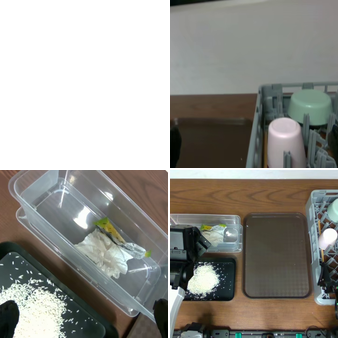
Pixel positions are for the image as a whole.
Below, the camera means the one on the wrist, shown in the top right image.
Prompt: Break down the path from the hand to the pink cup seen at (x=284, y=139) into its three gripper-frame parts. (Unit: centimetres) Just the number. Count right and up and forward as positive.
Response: (5.2, -11.9, 11.8)

